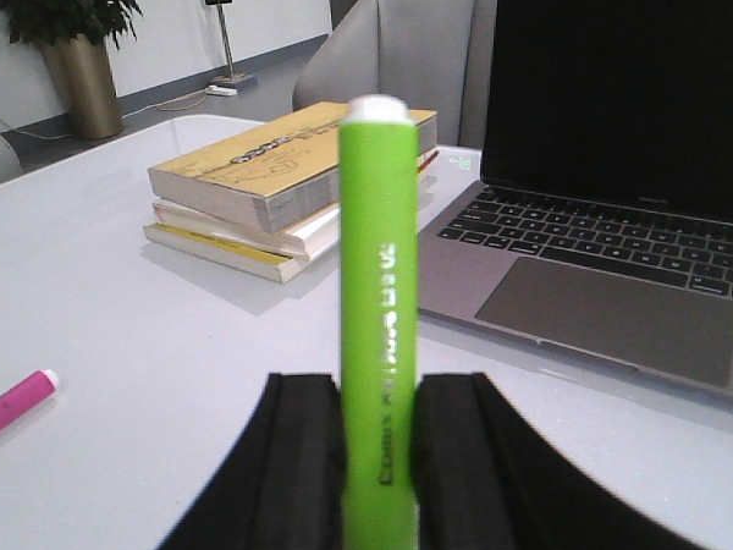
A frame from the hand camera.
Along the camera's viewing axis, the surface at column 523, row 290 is 0.396 metres out.
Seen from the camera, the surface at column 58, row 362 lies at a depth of 0.383 metres.
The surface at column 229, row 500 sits 0.079 metres from the camera.
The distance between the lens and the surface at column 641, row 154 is 0.477 metres.
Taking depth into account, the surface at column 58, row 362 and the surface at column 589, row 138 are 0.426 metres apart.
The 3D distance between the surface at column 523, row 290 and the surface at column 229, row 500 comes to 0.340 metres.
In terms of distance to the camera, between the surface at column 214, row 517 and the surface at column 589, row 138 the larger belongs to the surface at column 589, row 138.
